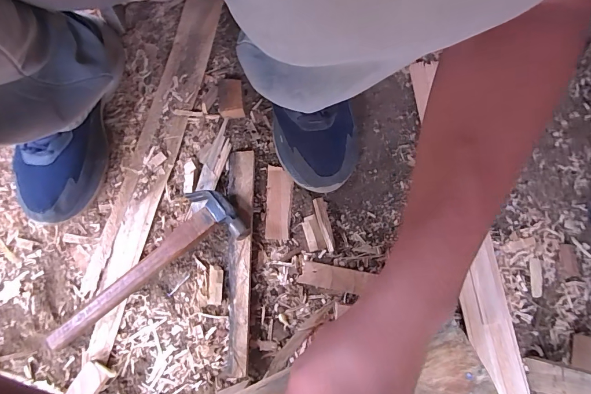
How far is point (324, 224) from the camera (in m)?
0.448
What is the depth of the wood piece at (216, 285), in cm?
44.0
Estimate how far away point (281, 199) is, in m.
0.465
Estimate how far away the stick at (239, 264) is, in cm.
44.8
